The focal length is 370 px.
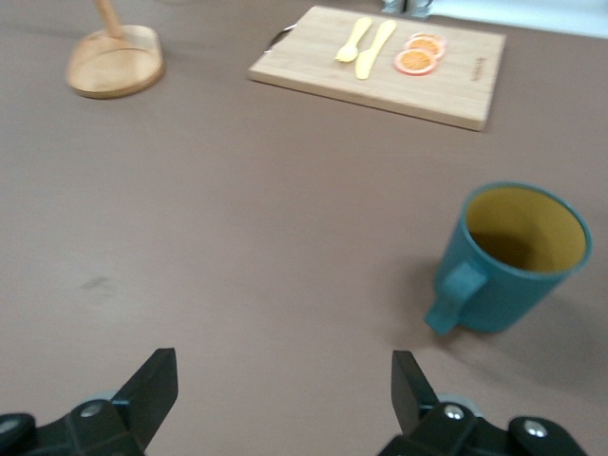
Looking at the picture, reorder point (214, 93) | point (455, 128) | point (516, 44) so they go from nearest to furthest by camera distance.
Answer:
point (455, 128)
point (214, 93)
point (516, 44)

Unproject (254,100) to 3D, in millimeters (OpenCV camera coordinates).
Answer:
(-73, -183, 510)

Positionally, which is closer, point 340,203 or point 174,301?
point 174,301

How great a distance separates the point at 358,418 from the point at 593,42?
684 millimetres

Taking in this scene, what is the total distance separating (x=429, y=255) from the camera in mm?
346

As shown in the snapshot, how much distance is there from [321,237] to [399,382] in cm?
23.3

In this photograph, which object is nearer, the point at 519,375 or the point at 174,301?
the point at 519,375

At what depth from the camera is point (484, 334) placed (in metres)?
0.30

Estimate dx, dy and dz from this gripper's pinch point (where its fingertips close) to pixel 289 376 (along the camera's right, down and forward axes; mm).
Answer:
(-3, 48, 117)

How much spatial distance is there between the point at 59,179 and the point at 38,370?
23.1cm

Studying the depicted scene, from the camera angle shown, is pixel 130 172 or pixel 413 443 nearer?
pixel 413 443

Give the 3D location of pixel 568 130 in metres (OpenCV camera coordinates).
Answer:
(0.324, -0.126, 0.452)

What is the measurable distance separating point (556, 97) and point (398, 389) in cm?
52.7

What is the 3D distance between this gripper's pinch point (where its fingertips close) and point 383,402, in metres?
0.14

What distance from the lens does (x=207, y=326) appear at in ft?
1.01

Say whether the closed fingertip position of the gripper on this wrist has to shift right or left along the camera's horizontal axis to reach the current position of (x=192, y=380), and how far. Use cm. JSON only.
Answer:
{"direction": "left", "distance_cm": 7.7}

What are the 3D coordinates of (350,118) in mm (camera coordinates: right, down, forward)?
(56, -148, 478)

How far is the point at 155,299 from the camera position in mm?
324

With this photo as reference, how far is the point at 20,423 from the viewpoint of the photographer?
10.0 cm

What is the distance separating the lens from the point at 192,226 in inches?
14.74

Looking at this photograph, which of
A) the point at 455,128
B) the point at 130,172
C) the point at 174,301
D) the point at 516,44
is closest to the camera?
the point at 174,301

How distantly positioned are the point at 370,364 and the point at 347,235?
0.13 metres

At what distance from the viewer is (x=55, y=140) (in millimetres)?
468

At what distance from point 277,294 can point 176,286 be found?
0.305 feet

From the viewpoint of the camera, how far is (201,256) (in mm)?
351

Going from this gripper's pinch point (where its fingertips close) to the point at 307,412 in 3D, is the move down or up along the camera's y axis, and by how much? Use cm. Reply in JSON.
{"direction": "down", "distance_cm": 6.9}

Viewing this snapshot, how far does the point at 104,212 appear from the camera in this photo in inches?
15.33
